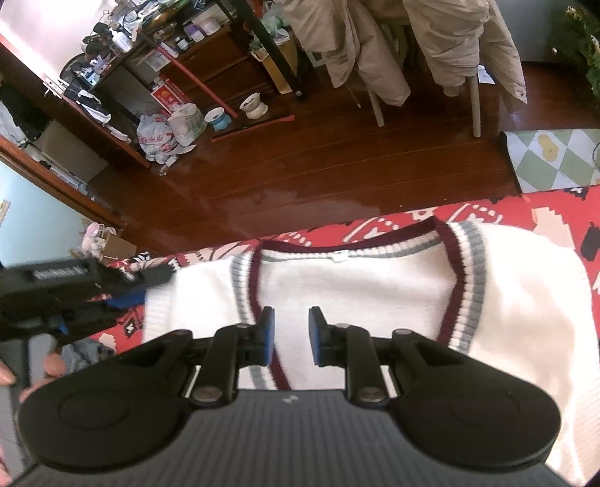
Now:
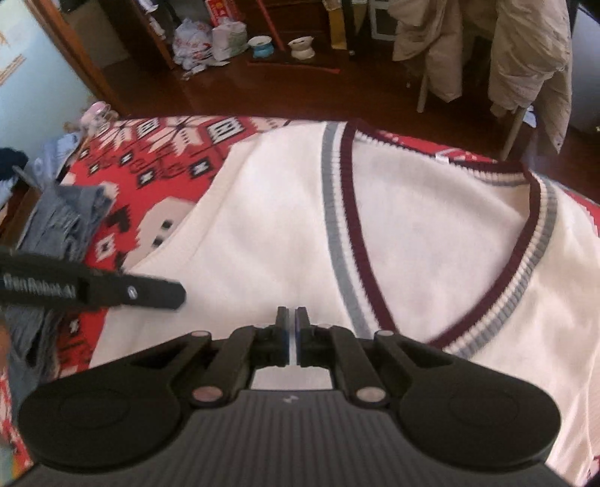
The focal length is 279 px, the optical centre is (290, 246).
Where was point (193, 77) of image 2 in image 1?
[170, 170]
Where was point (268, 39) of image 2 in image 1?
[221, 110]
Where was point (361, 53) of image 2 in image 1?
[307, 89]
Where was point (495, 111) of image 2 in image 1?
[448, 93]
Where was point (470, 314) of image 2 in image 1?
hidden
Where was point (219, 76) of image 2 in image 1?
[193, 160]
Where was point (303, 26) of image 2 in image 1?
[246, 86]
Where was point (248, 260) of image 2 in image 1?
hidden
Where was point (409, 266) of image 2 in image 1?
[325, 380]
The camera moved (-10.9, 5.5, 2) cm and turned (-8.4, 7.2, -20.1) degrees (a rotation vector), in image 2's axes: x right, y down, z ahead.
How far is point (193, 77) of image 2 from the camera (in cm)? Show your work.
Same point in image 1: (170, 170)
Lens distortion: too large to triangulate
Estimated depth ≈ 136.6 cm
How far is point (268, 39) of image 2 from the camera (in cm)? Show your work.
Same point in image 1: (221, 110)
Lens distortion: too large to triangulate
Estimated depth ≈ 119.0 cm
